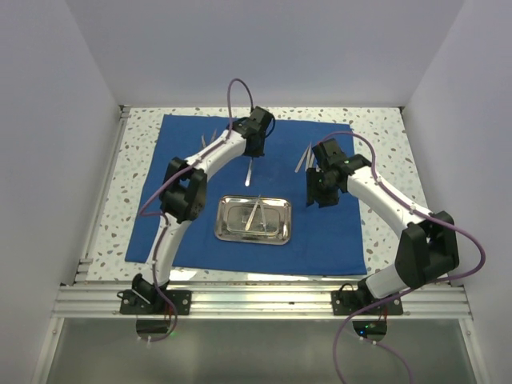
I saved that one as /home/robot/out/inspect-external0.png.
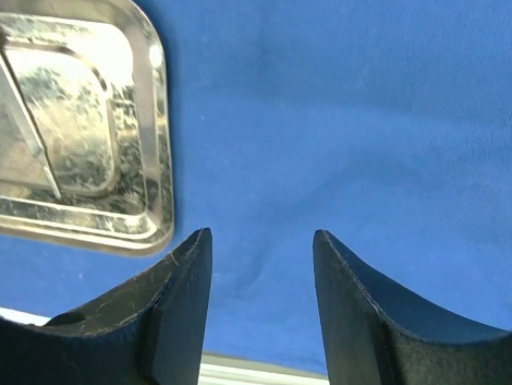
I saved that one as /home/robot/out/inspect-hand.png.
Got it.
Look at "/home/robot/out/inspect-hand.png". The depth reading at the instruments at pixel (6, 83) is 0.233 m.
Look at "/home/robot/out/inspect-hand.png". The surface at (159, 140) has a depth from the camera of 0.233 m.
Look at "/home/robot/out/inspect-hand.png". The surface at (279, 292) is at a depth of 0.284 m.
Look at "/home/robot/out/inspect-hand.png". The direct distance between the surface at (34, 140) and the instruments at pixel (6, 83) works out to 0.034 m.
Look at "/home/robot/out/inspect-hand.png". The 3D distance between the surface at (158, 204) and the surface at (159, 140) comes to 0.044 m.
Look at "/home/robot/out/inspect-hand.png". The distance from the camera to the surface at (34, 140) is 0.250 m.
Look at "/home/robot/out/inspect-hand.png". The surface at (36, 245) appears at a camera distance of 0.302 m.
